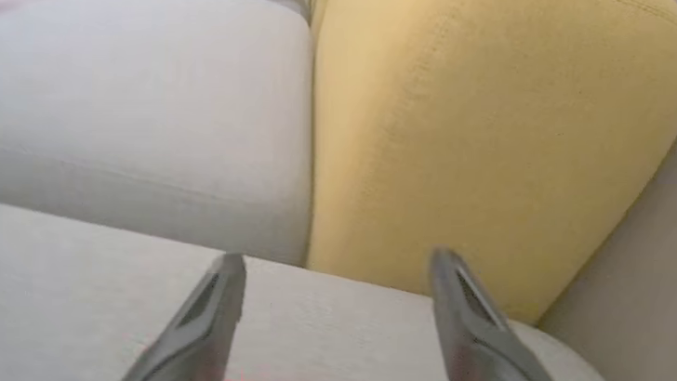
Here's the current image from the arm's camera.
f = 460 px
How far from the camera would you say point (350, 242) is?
517 millimetres
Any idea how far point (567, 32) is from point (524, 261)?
241 millimetres
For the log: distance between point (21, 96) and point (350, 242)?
422 millimetres
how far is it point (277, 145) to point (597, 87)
398 millimetres
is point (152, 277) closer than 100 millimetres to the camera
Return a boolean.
false
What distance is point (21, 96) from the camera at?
537 millimetres
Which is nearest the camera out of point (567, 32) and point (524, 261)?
point (567, 32)
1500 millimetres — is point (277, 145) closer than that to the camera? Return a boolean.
true
